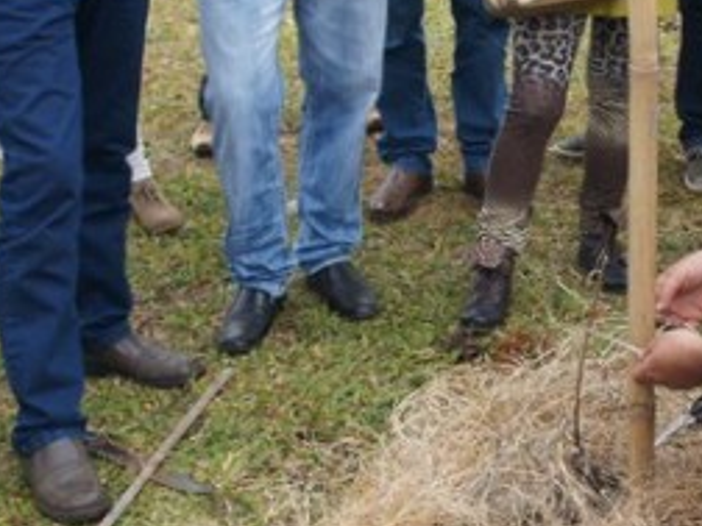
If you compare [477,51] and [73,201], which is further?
[477,51]

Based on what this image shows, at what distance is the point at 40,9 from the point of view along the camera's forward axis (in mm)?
3593

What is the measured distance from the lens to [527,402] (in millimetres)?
3529

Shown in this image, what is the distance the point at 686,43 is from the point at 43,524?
279cm

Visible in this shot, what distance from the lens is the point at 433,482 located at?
3.33 metres

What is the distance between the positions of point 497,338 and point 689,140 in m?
1.40

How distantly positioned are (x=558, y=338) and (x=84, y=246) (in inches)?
51.1

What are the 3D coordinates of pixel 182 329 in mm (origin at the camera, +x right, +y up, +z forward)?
(-484, -199, 4543)

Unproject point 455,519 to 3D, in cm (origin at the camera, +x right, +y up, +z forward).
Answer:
(22, -55, 319)

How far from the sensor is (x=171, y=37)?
7394mm

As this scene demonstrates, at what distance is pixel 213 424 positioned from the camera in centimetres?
399

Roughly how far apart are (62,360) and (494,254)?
125cm

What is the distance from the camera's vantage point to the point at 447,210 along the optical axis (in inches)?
204

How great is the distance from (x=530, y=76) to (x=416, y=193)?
115 cm

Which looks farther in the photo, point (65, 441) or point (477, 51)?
point (477, 51)

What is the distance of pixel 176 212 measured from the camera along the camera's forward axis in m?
5.27

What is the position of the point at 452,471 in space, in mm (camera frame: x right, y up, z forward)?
(228, -470, 3359)

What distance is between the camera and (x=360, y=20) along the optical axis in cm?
418

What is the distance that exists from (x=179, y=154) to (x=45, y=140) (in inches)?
92.9

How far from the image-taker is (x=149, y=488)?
3736 mm
